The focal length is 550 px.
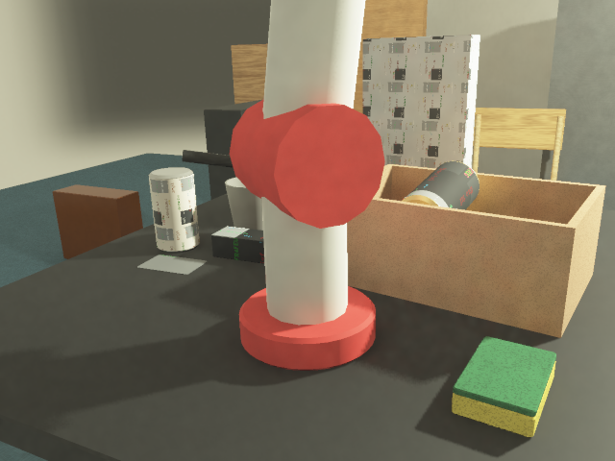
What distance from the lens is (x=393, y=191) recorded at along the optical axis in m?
0.851

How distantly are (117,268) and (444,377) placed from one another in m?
0.496

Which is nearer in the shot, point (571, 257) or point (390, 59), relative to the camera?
point (571, 257)

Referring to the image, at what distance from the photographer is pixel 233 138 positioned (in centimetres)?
55.0

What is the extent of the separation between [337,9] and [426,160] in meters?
0.530

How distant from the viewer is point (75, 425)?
1.490 feet

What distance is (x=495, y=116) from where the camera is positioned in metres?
2.747

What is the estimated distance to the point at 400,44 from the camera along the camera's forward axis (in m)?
0.920

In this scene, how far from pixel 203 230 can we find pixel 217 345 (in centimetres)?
40.5

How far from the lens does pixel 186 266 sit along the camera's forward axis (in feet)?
2.581

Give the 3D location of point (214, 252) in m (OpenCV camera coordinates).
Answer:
(-0.139, 0.032, 0.820)

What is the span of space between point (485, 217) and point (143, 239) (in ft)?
1.858

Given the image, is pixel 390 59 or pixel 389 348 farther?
pixel 390 59

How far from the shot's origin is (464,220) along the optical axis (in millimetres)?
595

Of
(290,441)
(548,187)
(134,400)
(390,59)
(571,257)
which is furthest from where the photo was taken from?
(390,59)

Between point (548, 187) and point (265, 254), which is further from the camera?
point (548, 187)

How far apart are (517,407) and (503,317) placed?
19.0cm

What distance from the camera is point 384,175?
2.705 ft

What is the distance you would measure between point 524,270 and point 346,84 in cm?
27.1

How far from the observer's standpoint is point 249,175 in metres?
0.520

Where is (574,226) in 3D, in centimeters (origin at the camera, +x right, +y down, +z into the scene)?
(26.2, -0.4, 53.9)

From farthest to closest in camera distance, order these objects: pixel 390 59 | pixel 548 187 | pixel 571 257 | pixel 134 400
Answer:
pixel 390 59
pixel 548 187
pixel 571 257
pixel 134 400

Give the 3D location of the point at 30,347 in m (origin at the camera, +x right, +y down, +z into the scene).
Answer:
(-0.293, 0.123, 0.580)
